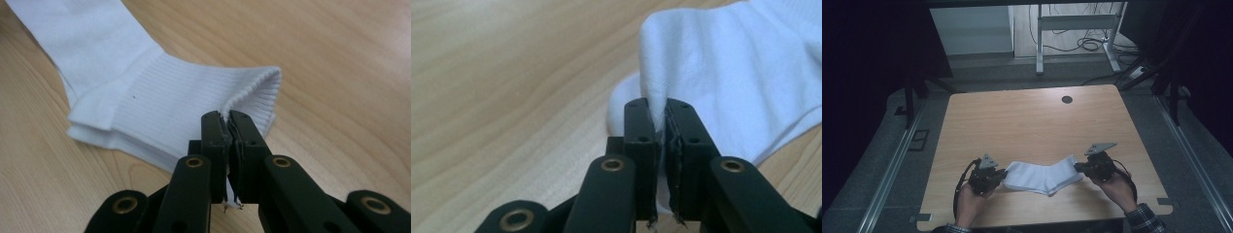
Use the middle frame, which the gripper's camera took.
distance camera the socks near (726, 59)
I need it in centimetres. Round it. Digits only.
16

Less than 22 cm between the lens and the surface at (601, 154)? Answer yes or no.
yes

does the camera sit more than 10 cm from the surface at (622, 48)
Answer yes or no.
yes

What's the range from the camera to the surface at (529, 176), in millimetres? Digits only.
151

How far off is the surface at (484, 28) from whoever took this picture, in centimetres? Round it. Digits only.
19

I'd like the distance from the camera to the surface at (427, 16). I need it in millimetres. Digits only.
196

